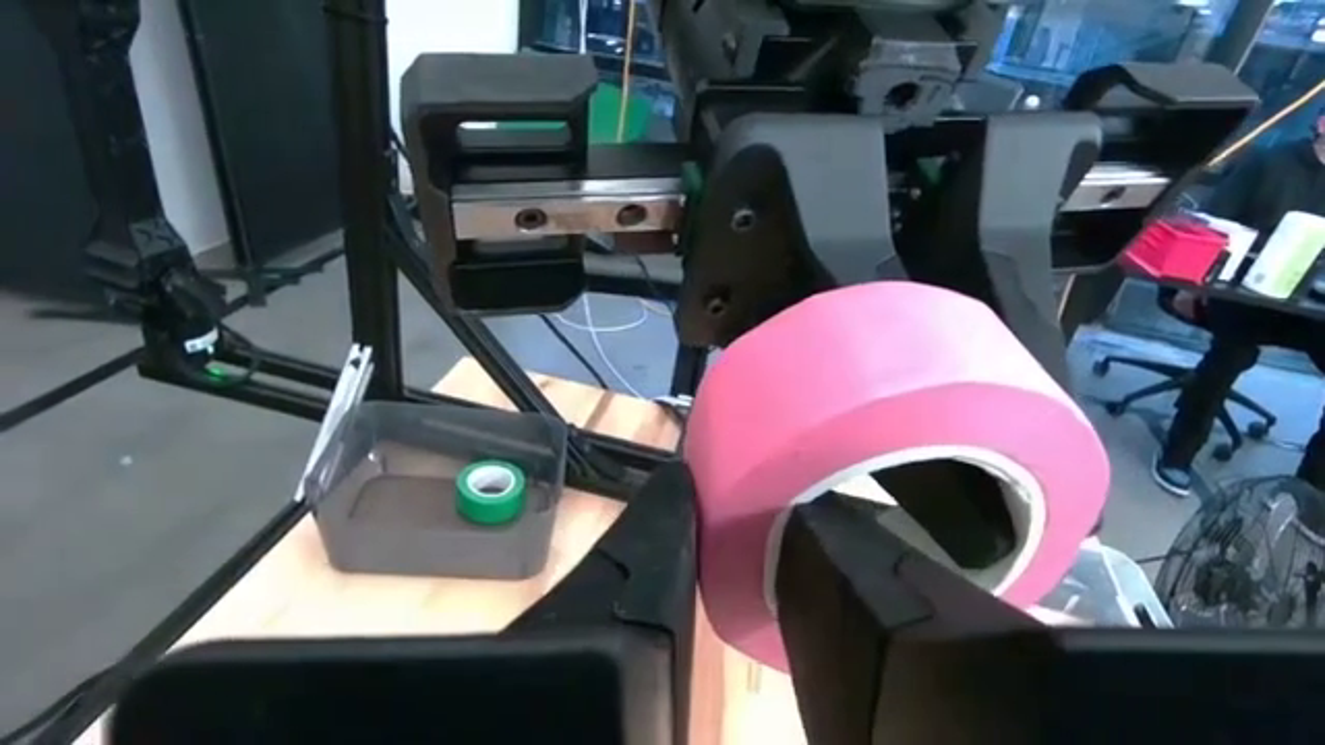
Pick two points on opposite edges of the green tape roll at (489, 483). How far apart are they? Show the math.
Actual size ≈ 6.1 cm
Opposite edges: (456, 492), (524, 492)
Size in the image = 524 - 456 = 68 px
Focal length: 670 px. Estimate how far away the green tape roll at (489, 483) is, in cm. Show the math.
Distance from the camera = focal length × actual size / size in the image = 670 × 6.1 / 68 = 60.1 cm
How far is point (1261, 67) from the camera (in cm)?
307.0
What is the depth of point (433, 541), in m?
0.54
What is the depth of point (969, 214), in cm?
13.8
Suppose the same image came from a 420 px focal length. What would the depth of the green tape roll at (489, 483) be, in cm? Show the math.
Distance from the camera = focal length × actual size / size in the image = 420 × 6.1 / 68 = 37.7 cm
